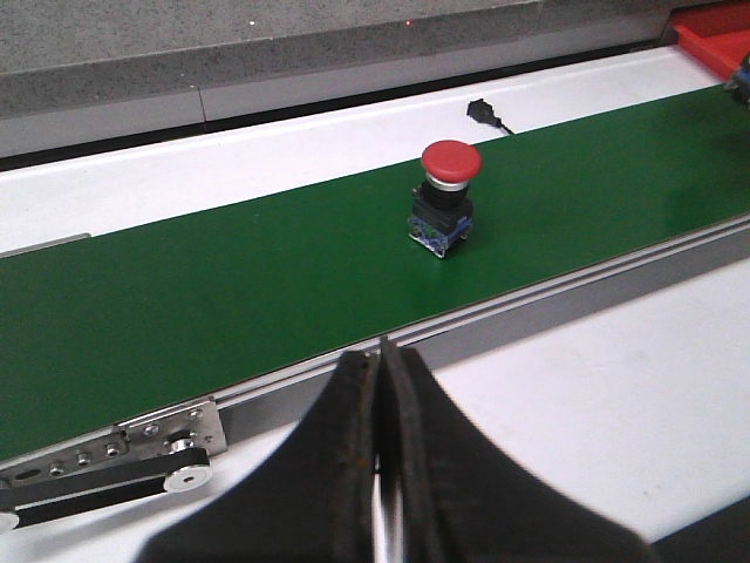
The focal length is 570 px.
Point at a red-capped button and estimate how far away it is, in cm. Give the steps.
Location: (449, 161)
Edge pixels: (422, 161), (481, 161)
Size in pixels = 481 - 422 = 59 px
Actual size: about 3.5 cm
Depth = focal length * actual size / size in pixels = 570 * 3.5 / 59 = 33.8 cm
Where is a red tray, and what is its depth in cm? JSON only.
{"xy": [715, 32], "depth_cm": 76.6}
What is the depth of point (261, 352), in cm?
34.7
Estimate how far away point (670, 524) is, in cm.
35.5
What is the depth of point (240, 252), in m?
0.399
